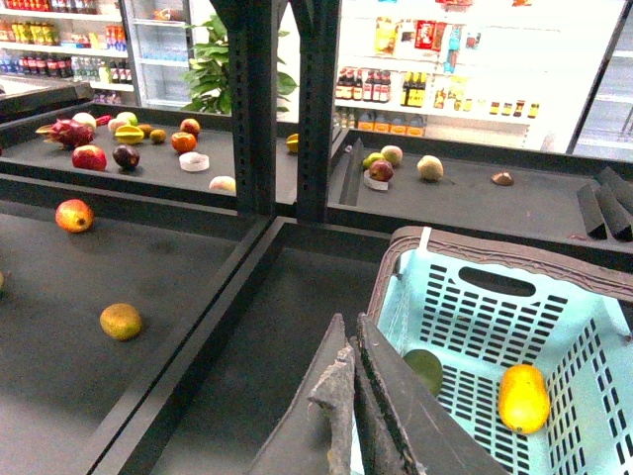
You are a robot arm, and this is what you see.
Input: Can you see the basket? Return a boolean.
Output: true
